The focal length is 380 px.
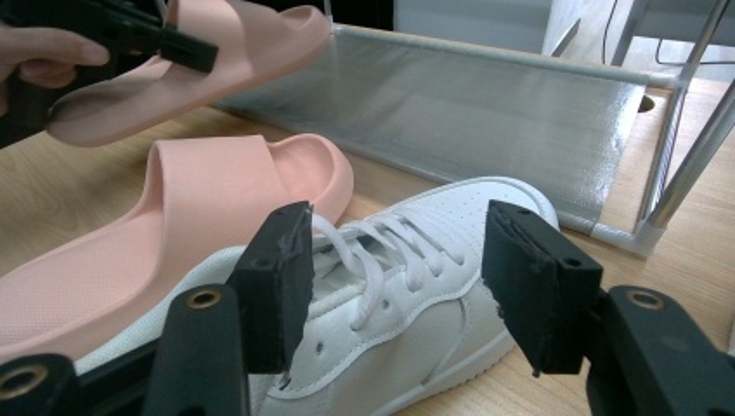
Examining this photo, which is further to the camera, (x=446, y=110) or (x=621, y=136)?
(x=446, y=110)

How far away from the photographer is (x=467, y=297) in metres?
0.161

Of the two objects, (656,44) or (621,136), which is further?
(656,44)

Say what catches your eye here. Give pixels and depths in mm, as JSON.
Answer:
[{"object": "flat pink slipper", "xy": [172, 226], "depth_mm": 212}, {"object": "white sneaker", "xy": [408, 293], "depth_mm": 143}, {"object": "held slipper", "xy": [224, 59], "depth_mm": 314}]

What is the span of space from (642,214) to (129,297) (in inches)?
13.56

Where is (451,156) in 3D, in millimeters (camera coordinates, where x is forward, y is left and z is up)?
(335, -76, 45)

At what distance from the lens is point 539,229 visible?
8.4 centimetres

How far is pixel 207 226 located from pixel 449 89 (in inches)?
12.35

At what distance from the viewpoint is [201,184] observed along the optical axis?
22.6 centimetres

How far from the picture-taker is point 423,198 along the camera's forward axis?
0.724 feet

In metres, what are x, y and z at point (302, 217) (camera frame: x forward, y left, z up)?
(0.094, 0.016, -0.003)

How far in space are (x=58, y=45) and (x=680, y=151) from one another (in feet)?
1.538

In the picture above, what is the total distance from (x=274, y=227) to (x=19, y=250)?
1.085ft

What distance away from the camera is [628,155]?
0.320 meters

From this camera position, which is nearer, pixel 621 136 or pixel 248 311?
pixel 248 311

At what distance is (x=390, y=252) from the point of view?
166 mm

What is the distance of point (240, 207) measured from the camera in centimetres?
23.3

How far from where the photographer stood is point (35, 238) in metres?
0.307
